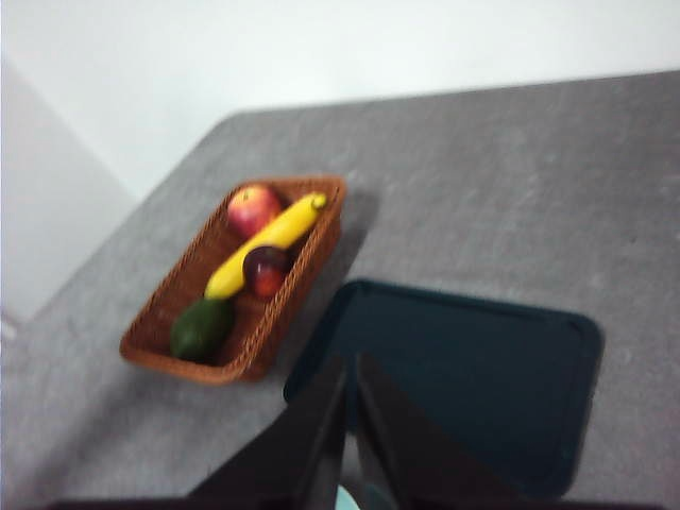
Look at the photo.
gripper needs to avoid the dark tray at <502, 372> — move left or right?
Left.
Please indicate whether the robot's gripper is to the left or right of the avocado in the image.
Right.
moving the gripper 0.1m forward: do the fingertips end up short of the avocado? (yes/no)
Yes.
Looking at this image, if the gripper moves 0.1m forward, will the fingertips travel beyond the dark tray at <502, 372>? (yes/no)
No.
